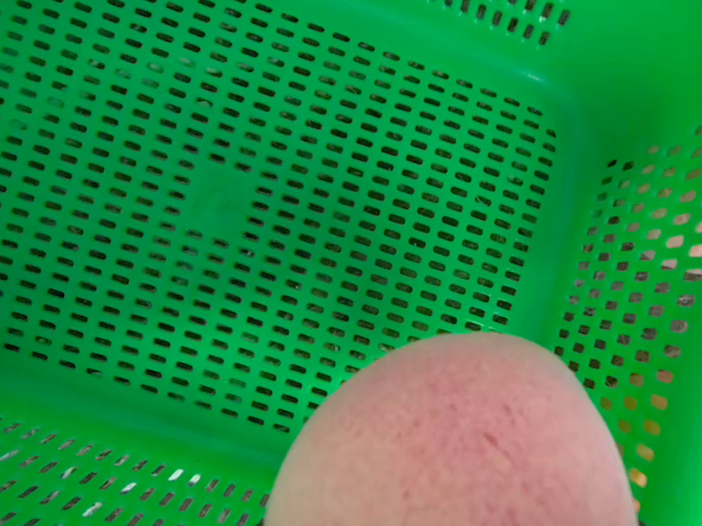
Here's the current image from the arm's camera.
The 3D distance between the green basket at column 232, row 204 and point column 111, row 18 comes to 92 millimeters.
From the viewpoint of this photo, point column 250, row 4 is 214 millimeters away.
Along the camera's viewing axis, point column 218, row 402 is 206 millimeters out.
The camera sees the green basket at column 232, row 204 at a depth of 210 millimeters.
Point column 419, row 4 is at a depth of 193 millimeters.
Straight-line distance, point column 277, row 429 to point column 218, row 402: 27 millimeters.
Looking through the camera, point column 179, row 319 is about 210 millimeters away.
Point column 277, row 429 appears at a camera distance of 204 millimeters.
